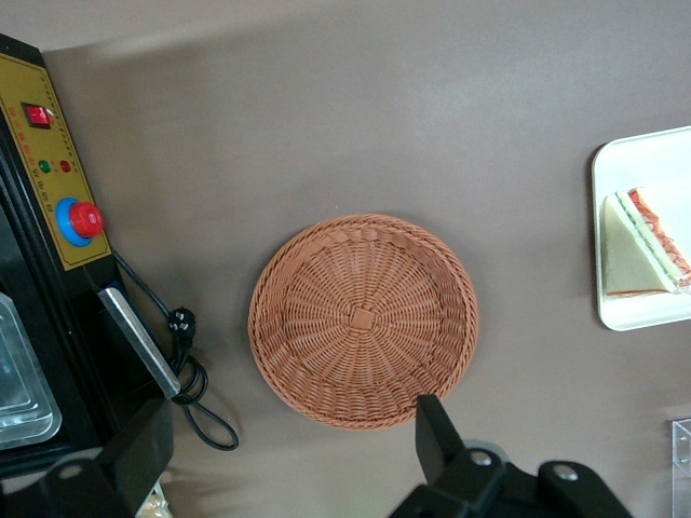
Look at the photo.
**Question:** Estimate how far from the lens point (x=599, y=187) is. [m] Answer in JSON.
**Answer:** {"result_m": 0.549}

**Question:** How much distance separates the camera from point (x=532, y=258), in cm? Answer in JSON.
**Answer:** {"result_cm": 57.4}

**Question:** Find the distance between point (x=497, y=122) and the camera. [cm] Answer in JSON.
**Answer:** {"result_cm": 53.2}

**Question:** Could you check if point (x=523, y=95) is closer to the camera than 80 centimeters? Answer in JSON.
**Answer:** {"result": true}

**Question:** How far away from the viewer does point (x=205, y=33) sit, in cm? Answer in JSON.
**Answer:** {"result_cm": 50.3}

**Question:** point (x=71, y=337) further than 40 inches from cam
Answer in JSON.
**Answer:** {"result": false}

